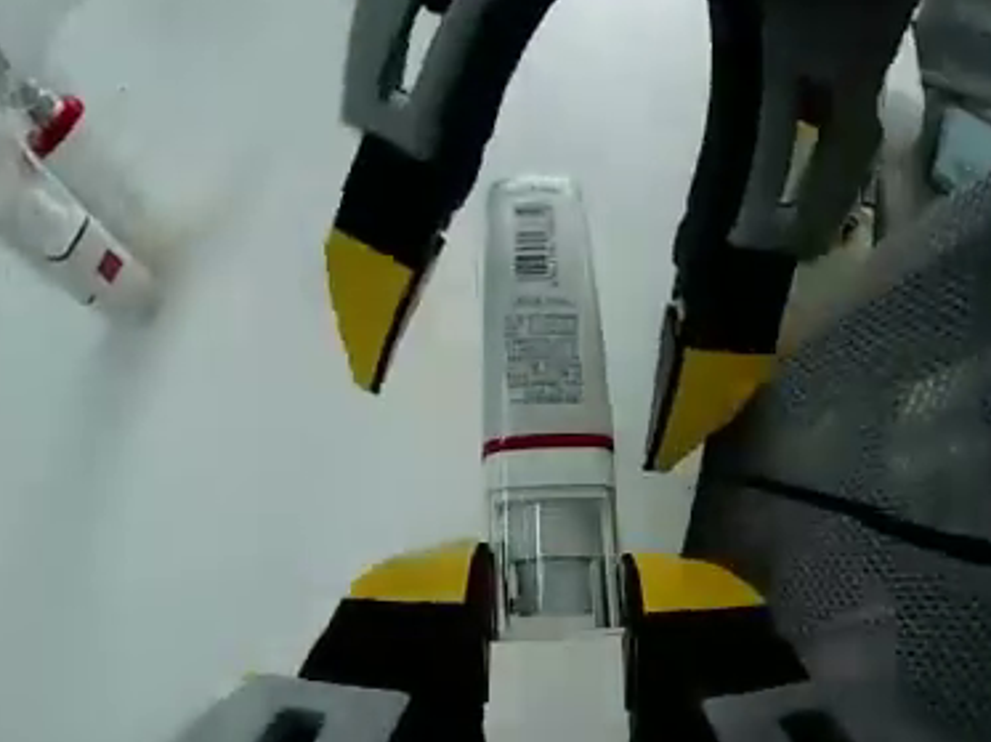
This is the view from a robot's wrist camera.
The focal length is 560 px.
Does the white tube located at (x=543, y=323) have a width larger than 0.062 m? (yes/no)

no

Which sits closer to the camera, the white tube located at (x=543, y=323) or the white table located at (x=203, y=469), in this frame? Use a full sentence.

Out of the white tube located at (x=543, y=323) and the white table located at (x=203, y=469), closest to the camera is the white tube.

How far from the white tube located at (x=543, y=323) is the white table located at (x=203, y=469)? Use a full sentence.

From the white table located at (x=203, y=469) to the white tube located at (x=543, y=323) it is 225 mm.

